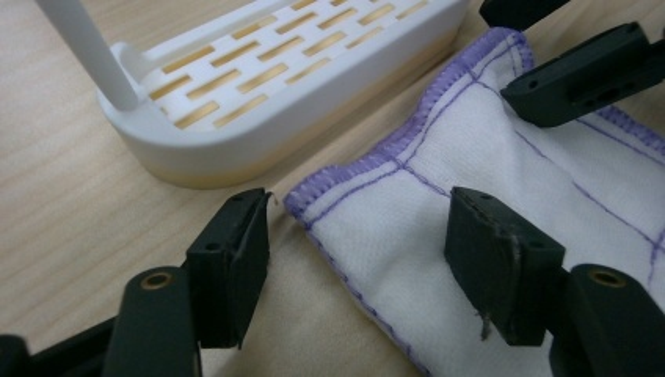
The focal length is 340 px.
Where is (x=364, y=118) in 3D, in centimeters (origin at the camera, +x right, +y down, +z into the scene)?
(1.3, -2.8, 13.7)

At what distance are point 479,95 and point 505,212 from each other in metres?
0.062

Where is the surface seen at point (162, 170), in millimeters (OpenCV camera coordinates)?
(-56, -6, 111)

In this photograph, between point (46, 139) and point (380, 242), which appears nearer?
point (380, 242)

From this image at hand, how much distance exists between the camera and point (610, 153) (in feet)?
0.425

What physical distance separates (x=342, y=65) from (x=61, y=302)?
0.113 meters

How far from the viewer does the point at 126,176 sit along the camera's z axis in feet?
0.392

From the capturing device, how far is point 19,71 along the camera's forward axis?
142 millimetres

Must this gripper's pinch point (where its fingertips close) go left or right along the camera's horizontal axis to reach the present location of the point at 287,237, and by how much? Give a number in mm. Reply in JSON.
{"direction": "left", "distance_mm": 24}

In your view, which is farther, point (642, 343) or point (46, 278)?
point (46, 278)

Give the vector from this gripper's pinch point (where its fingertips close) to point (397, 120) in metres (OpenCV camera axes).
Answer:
(0.017, -0.035, 0.025)

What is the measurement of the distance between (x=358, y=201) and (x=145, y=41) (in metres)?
0.133

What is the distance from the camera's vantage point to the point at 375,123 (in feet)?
0.449

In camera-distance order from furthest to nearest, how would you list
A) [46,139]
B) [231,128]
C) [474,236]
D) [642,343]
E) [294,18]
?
[294,18] > [46,139] > [231,128] > [474,236] > [642,343]

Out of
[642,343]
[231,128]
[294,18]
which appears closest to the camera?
[642,343]

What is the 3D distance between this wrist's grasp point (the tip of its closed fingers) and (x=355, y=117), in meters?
0.043

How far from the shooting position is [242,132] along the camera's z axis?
0.100m

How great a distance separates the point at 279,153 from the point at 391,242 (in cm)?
5.3

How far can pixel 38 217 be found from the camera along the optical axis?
4.34 inches

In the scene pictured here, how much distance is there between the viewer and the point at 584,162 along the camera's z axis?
126 mm

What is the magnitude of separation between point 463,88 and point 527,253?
0.256 feet

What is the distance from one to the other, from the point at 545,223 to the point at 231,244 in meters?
0.082

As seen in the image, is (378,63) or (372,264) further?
(378,63)

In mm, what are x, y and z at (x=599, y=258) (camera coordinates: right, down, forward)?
(74, 19, 93)

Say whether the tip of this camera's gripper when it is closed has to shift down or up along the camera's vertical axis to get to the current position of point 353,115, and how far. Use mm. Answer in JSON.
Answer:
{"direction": "up", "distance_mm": 37}

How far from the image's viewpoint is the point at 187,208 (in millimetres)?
115

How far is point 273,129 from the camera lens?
10.8cm
